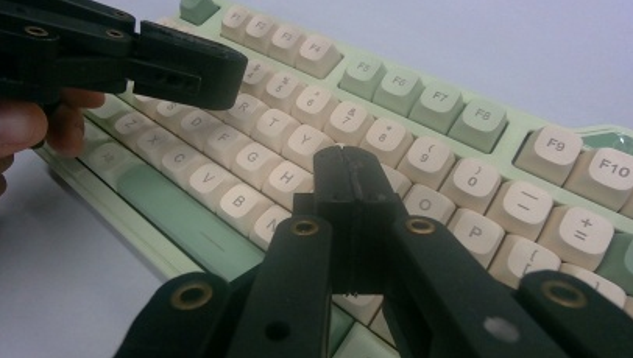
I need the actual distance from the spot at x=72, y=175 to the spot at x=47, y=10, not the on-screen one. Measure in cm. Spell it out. eight centimetres
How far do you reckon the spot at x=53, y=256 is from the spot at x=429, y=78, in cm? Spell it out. twenty centimetres
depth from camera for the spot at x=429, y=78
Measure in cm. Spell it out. fifteen centimetres
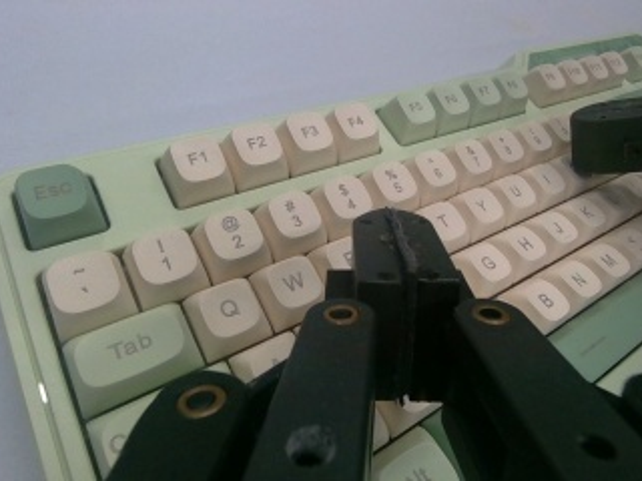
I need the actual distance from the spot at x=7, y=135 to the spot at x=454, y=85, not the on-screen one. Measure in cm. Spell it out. seventeen centimetres
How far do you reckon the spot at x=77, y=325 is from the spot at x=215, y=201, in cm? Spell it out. five centimetres
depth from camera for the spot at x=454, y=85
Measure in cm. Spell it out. eighteen centimetres
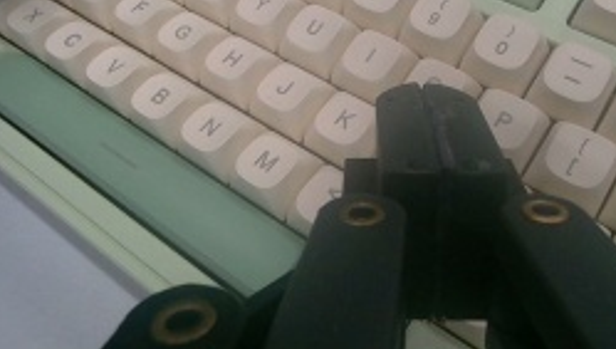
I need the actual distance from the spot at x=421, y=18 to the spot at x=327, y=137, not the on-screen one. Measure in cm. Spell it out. four centimetres
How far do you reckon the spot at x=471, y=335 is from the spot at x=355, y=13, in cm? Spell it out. nine centimetres
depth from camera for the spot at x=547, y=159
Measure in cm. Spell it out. twelve centimetres
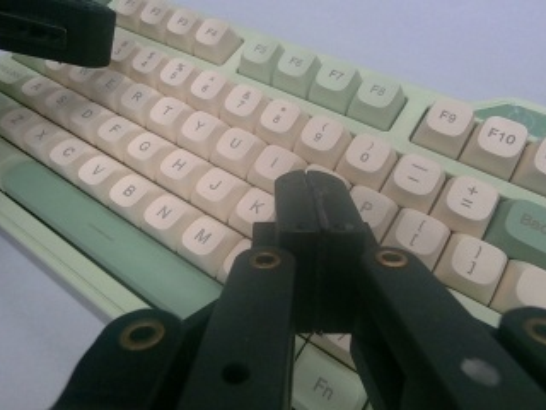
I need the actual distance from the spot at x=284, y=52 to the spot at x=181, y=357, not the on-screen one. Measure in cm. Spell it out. fifteen centimetres
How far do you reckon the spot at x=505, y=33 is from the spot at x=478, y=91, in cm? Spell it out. five centimetres
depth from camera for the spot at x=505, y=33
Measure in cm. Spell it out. twenty-one centimetres
